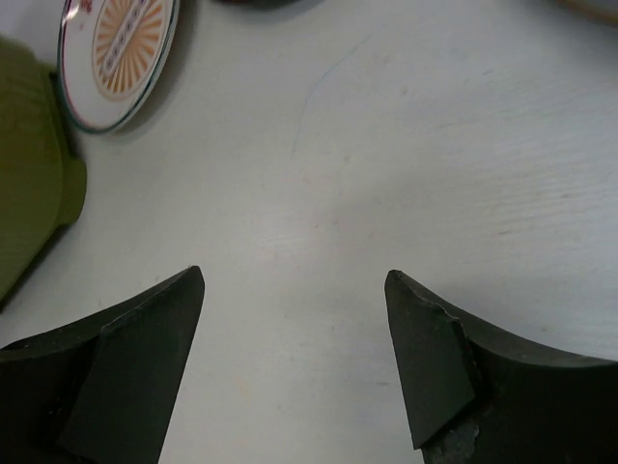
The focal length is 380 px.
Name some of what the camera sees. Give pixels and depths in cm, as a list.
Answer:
- bin (30, 174): 34.8 cm
- orange sunburst plate (119, 52): 35.8 cm

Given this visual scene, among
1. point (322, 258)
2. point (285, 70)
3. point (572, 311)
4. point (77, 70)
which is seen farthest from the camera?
point (77, 70)

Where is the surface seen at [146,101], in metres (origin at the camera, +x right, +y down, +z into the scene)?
(-0.148, -0.123, 0.340)

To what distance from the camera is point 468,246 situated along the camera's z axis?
181 mm

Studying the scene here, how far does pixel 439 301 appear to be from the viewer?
0.367 ft

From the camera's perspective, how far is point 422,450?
10.4 cm

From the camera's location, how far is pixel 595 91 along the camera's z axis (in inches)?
6.12

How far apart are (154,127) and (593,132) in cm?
31.3

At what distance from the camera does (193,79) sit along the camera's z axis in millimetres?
303

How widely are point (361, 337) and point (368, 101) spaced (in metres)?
0.133

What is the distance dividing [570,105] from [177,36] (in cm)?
29.6

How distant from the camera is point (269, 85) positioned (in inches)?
10.12

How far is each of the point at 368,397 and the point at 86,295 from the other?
0.320 metres

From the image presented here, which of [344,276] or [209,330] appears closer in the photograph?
[344,276]

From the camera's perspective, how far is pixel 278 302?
9.67 inches

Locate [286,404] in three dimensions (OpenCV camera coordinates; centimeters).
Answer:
(-1.5, 10.6, 23.9)

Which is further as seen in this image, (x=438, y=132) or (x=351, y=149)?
(x=351, y=149)

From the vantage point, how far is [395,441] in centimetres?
19.8
